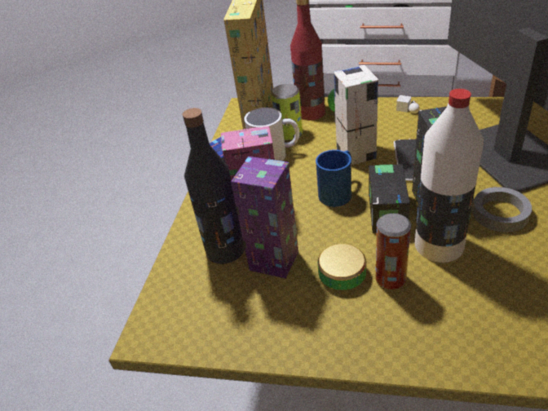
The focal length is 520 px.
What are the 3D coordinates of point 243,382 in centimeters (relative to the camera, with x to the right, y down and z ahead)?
(-9.4, 54.8, 160.4)

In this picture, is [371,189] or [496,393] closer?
[496,393]

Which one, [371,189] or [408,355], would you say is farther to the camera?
[371,189]

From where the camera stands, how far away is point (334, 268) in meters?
0.883

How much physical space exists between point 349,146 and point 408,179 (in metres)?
0.147

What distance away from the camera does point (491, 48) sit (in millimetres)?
1079

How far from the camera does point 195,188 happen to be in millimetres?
857

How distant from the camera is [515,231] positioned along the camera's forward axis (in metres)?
0.948

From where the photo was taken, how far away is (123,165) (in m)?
2.586

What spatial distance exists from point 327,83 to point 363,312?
163.3cm

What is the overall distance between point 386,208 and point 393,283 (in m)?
0.149

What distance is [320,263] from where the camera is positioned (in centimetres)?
89.5

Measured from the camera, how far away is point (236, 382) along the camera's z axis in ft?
5.270

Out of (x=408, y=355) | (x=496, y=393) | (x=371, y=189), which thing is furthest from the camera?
(x=371, y=189)

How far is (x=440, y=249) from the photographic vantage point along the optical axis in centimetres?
89.3

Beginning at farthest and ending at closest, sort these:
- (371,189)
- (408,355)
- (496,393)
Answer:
(371,189), (408,355), (496,393)

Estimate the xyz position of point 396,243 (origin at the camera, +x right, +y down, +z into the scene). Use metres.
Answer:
(0.192, 0.059, 0.801)

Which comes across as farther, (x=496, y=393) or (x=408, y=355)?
(x=408, y=355)

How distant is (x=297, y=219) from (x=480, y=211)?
0.352 meters

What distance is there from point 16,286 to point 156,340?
4.670 ft

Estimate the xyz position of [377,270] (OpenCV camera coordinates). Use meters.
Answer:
(0.175, 0.109, 0.866)

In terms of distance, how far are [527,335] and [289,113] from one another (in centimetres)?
68.9

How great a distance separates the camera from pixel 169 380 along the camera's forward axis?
164.1 cm
